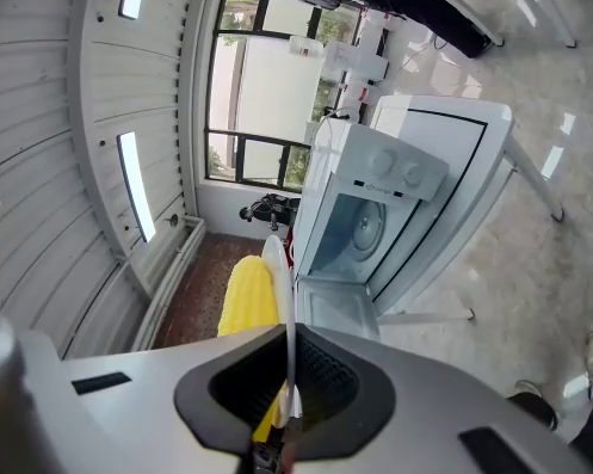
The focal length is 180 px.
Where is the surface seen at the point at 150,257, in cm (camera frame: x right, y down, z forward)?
(-231.3, 32.0, 240.7)

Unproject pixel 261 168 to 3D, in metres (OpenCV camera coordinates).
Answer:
(-0.676, -1.336, 3.389)

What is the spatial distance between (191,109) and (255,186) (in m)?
1.800

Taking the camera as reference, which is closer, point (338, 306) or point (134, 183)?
point (338, 306)

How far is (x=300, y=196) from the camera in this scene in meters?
3.541

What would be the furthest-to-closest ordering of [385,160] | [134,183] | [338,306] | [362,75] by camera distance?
[362,75] → [134,183] → [338,306] → [385,160]

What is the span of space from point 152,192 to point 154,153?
57.2 cm

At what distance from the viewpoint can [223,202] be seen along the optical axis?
3.492 m

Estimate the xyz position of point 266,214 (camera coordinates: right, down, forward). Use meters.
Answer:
(-0.479, -0.365, 2.865)

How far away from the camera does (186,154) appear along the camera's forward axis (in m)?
2.718

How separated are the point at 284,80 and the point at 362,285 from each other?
3.236 metres

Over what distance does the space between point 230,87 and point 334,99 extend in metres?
1.735

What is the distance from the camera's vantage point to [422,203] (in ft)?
1.313

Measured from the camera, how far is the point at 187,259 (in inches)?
118.69

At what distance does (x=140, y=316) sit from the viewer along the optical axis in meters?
2.158

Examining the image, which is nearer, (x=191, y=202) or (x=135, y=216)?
(x=135, y=216)

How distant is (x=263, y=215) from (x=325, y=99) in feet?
7.254

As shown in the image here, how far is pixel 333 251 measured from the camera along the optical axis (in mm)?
696

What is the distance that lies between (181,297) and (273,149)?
3063 mm

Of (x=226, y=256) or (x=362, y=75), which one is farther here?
(x=226, y=256)

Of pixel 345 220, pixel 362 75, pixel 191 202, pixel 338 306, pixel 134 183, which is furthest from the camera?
pixel 191 202

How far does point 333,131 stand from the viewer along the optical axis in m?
0.361

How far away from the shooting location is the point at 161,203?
2517 mm
